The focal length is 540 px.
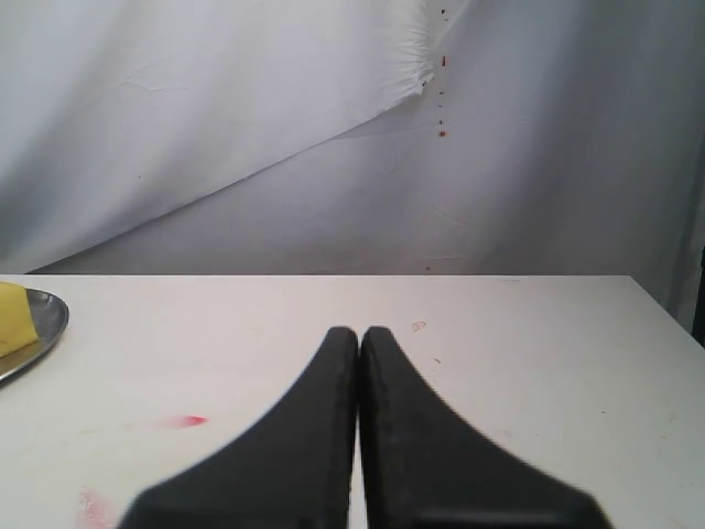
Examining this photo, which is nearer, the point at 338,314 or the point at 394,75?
the point at 338,314

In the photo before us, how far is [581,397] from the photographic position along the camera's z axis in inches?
18.65

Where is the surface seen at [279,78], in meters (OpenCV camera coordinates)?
(-0.107, -0.244, 0.811)

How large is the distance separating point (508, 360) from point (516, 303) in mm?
124

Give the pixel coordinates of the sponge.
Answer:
(11, 315)

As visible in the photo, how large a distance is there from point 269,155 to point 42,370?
0.458m

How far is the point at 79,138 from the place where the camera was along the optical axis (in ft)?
2.829

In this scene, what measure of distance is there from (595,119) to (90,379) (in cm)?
75.6

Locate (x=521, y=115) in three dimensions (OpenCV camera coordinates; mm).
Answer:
(258, -193, 826)

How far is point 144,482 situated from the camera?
1.293 ft

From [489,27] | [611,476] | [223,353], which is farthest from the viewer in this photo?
[489,27]

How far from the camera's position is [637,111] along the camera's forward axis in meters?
0.820

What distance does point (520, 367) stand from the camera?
0.515 m

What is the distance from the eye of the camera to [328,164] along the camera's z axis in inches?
34.21

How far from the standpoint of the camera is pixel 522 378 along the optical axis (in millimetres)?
499

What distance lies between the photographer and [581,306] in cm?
62.3

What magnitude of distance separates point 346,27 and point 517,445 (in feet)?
1.969

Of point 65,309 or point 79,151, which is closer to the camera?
point 65,309
